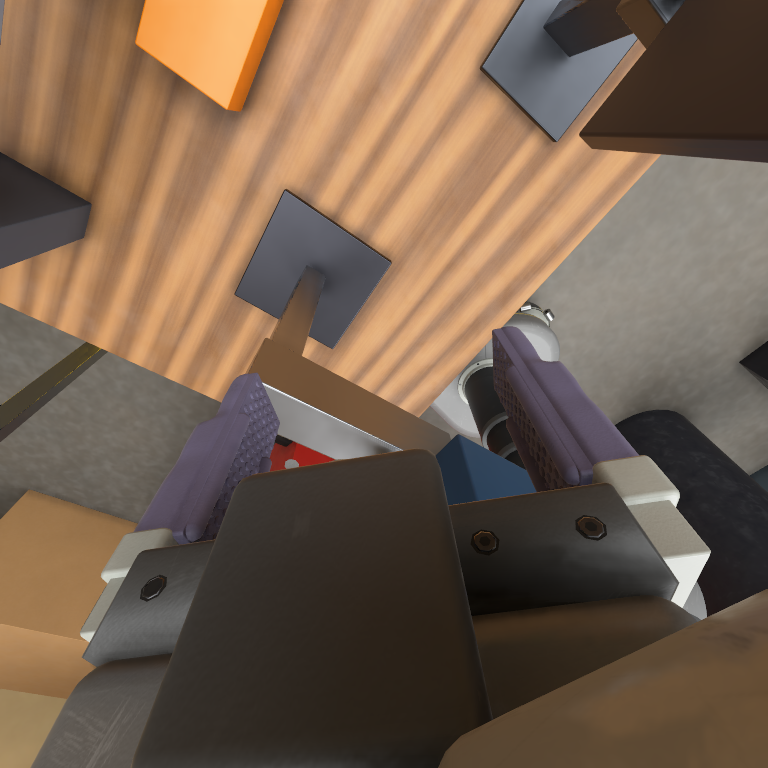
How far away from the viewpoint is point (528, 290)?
54.9cm

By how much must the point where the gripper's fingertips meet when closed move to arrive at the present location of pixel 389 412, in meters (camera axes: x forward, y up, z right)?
(0.182, -0.028, 0.007)

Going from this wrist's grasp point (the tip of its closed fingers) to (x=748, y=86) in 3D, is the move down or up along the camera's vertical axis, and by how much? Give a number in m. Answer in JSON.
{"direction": "up", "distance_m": 0.118}

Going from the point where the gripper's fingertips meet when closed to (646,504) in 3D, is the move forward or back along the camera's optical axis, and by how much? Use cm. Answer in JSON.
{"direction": "back", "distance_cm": 8.3}

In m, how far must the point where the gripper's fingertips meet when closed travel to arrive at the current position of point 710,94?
0.20

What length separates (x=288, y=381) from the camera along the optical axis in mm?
286

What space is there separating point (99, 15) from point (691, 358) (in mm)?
1945

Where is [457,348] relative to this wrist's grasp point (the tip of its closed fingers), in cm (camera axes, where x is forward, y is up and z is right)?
(44.1, 5.4, 11.9)

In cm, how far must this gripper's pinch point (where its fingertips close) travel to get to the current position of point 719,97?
19.1

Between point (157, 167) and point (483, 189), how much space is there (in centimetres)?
39.6

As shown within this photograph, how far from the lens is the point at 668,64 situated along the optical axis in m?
0.20

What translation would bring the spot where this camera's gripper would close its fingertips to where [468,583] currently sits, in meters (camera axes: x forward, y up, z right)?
(-0.099, -0.034, 0.016)

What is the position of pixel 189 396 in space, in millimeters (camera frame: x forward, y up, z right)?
(1566, -52, -809)

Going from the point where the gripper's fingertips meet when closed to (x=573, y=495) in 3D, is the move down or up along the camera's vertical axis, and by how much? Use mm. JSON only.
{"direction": "down", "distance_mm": 22}

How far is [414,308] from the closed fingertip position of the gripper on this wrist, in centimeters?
41.8

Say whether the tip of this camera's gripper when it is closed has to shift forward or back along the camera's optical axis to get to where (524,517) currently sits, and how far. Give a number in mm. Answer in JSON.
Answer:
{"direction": "back", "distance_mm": 91}

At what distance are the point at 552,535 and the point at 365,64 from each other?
0.50 metres

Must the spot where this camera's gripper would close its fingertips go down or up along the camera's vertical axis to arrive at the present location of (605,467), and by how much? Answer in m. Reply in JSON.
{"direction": "down", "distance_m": 0.020}

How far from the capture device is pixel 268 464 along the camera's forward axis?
14.2 centimetres

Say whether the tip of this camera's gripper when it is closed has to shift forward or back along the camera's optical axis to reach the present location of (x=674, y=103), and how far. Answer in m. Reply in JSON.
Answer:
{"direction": "forward", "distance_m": 0.028}
